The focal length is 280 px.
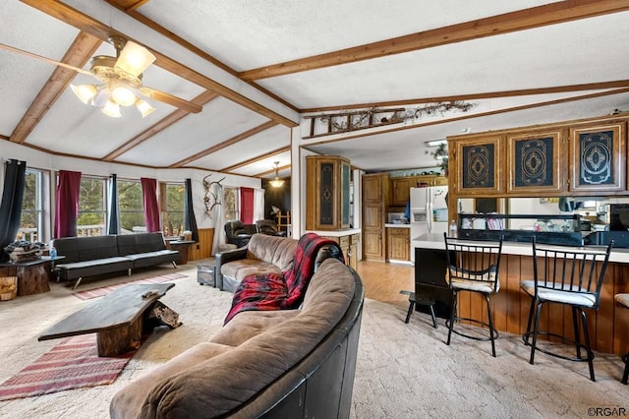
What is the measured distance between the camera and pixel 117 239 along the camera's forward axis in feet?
17.5

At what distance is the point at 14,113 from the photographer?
3559 millimetres

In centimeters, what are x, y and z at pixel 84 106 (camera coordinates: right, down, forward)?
(-302, -135, 362)

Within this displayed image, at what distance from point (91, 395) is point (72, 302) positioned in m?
2.54

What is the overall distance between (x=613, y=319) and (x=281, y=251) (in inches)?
135

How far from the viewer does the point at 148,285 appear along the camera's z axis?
10.6 ft

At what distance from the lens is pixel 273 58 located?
9.10ft

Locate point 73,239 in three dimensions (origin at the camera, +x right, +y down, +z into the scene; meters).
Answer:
(-4.14, 0.51, 4.74)

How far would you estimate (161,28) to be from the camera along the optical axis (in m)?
2.36

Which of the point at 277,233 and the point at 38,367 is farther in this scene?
the point at 277,233

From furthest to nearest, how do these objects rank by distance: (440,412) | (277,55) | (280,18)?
(277,55), (280,18), (440,412)

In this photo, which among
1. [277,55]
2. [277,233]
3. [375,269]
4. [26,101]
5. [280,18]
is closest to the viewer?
[280,18]

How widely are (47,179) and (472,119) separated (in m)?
6.97

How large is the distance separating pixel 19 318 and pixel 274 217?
21.8ft

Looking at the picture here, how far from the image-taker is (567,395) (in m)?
1.83

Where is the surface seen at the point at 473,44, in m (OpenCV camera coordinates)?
(1.27, -1.32, 2.21)

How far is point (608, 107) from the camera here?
2.96m

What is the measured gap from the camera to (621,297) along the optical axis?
2.01 meters

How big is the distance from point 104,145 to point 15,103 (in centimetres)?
175

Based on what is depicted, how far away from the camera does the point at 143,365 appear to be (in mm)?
2225

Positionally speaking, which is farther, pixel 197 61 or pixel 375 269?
pixel 375 269

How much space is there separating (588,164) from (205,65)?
3795 millimetres

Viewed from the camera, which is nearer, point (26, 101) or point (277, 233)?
point (26, 101)
